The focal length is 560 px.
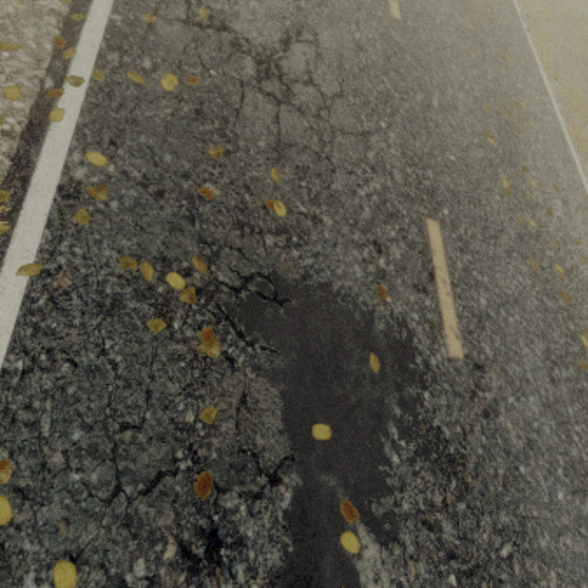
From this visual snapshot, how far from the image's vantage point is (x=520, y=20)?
10.4 metres

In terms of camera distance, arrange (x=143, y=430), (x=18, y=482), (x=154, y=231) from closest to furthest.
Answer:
(x=18, y=482), (x=143, y=430), (x=154, y=231)

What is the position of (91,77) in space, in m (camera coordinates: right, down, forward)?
(-1.68, -1.81, 4.44)

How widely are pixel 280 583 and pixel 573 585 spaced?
2622 mm

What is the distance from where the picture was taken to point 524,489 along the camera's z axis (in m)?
4.86

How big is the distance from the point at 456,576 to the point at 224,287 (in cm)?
260

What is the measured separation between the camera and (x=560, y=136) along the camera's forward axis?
28.8ft

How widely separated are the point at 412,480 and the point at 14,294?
3050mm

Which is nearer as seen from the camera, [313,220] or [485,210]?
[313,220]

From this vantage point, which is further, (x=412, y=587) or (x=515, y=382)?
(x=515, y=382)

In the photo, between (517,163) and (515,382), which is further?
(517,163)

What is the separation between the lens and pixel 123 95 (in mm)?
4509

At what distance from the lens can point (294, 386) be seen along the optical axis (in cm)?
412

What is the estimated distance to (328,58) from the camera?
6151 millimetres

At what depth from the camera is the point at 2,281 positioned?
3462 millimetres

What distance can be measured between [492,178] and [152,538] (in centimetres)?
560

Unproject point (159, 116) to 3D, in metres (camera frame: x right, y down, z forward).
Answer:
(-1.14, -1.53, 4.59)

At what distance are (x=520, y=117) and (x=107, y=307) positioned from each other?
703 cm

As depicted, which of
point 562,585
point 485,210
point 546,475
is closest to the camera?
point 562,585

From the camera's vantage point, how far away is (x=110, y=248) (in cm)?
389

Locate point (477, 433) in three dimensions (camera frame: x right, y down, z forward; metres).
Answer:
(1.53, 1.13, 4.84)

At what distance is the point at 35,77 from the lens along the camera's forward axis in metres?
4.30

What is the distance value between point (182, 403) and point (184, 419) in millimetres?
98
